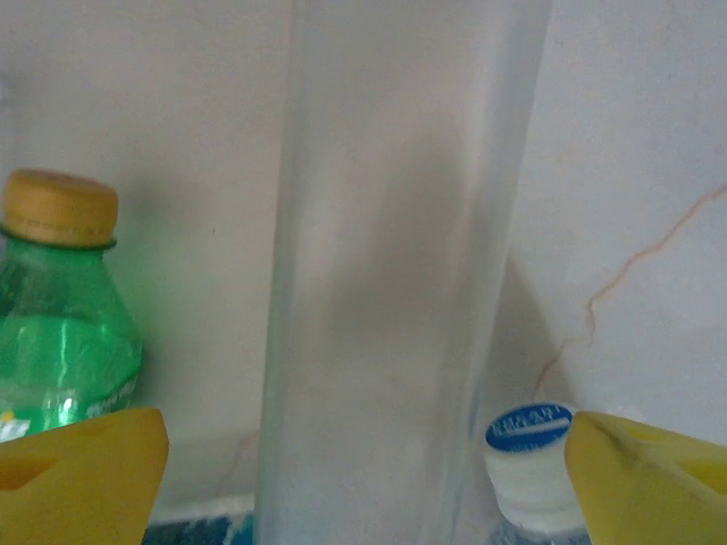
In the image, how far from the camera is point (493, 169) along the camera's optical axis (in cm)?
14.2

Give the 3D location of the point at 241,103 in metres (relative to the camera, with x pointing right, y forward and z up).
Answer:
(-0.042, 0.154, 0.058)

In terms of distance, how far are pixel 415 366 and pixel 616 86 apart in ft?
0.355

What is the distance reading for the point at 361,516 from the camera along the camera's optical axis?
6.65 inches

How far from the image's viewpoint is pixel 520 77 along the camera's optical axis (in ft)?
0.444

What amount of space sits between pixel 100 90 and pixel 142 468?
0.466 ft

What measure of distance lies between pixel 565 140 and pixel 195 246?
13.2cm

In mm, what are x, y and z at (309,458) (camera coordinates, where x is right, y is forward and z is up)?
(-20, 172, -72)

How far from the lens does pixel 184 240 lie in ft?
0.551

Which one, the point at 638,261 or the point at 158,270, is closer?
the point at 638,261

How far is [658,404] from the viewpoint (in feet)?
0.475

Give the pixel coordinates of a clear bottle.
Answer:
(398,284)

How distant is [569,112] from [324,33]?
81mm

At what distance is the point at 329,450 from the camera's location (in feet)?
0.556

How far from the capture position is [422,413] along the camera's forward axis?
0.530ft

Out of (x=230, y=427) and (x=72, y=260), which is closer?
(x=72, y=260)

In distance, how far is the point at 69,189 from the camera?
0.428 feet
